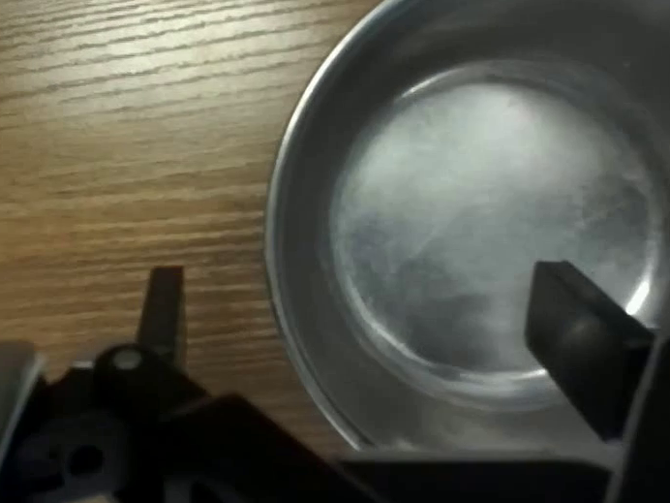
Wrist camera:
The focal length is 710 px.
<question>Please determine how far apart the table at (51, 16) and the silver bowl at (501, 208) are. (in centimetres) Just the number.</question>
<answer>13.8</answer>
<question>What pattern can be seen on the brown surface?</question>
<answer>Streaky wood grain</answer>
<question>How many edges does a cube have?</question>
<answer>Twelve edges</answer>
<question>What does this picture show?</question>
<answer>A gripper with dark jaws is open over the rim of a shiny, empty metal bowl on a wooden surface.</answer>
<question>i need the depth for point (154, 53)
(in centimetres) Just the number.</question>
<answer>19.7</answer>
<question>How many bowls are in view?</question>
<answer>There is one bowl.</answer>
